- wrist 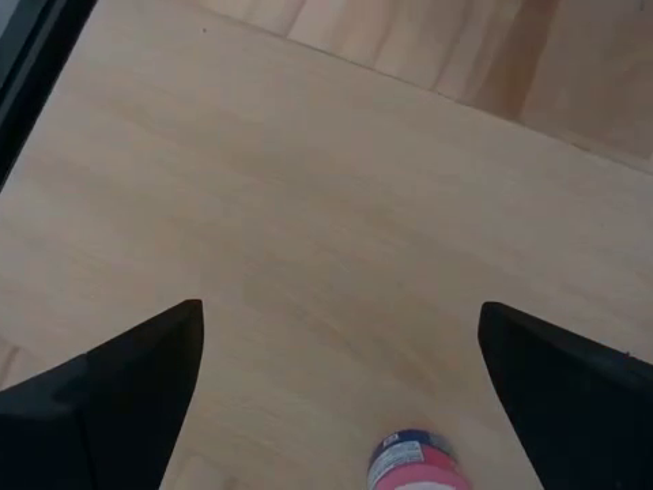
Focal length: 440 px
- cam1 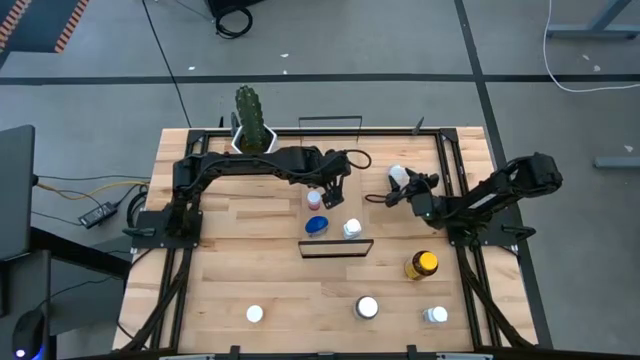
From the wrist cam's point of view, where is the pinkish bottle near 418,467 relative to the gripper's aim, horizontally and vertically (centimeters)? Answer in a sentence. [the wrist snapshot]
Jog 2.4 cm right and 5.7 cm down.
